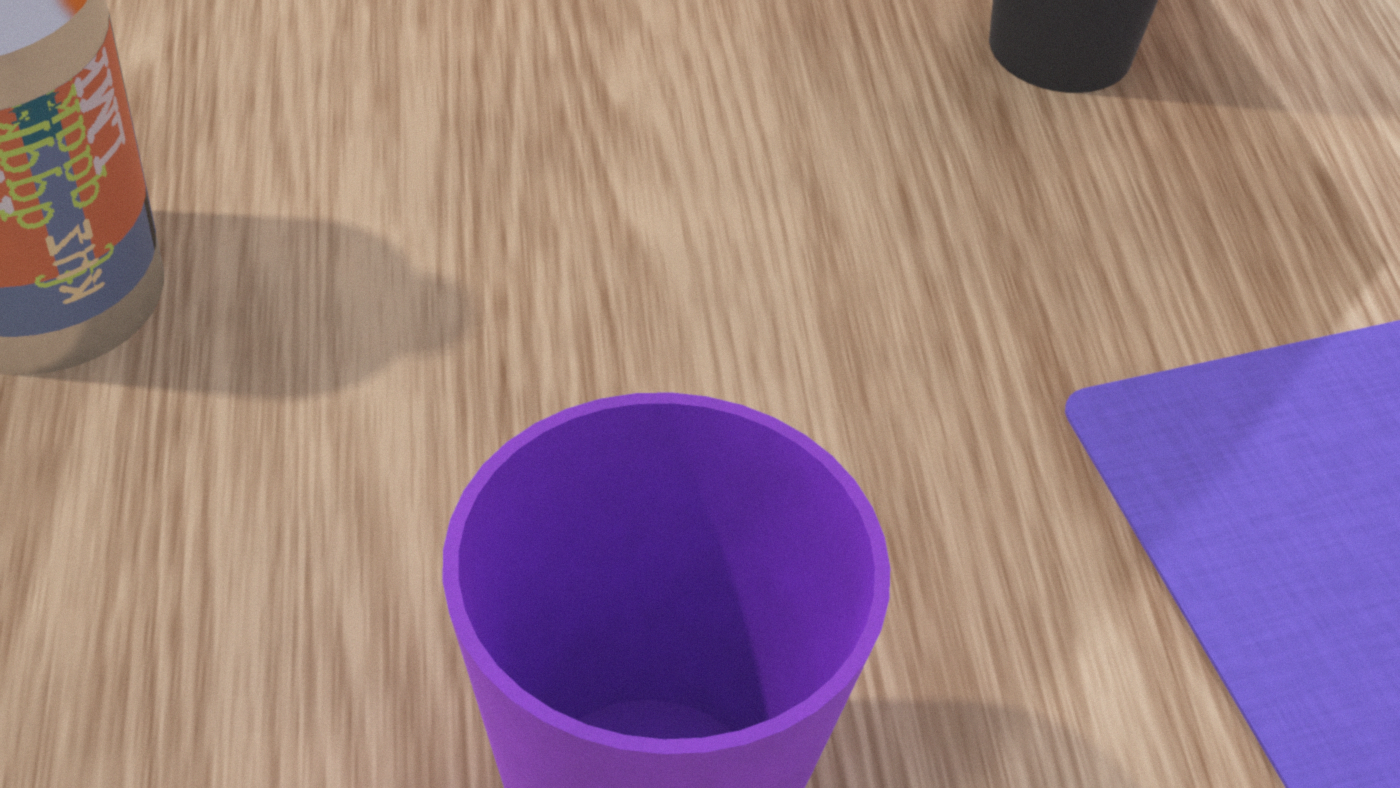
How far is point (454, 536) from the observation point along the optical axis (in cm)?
36.4

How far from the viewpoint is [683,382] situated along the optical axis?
0.525 m

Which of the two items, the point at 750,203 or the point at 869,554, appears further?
the point at 750,203

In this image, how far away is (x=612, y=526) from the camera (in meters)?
0.410

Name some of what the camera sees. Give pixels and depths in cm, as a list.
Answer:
- cup (663, 596): 42.7 cm

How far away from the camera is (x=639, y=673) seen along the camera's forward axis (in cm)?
44.4

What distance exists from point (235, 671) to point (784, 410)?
0.163 m

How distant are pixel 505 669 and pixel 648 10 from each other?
0.302 m

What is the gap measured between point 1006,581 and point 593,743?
0.586 ft

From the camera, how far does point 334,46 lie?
0.615 metres

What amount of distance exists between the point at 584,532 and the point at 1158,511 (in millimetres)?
174

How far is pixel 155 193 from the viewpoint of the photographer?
1.848 ft

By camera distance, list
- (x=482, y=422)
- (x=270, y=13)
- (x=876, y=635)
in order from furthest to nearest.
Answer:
1. (x=270, y=13)
2. (x=482, y=422)
3. (x=876, y=635)

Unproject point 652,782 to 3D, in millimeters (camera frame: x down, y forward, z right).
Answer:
(71, 346, -9)

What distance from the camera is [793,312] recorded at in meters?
0.545

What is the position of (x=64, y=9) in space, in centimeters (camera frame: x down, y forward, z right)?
(-9.1, 44.8, -15.1)

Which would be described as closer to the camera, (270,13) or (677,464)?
(677,464)

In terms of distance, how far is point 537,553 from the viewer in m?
0.401
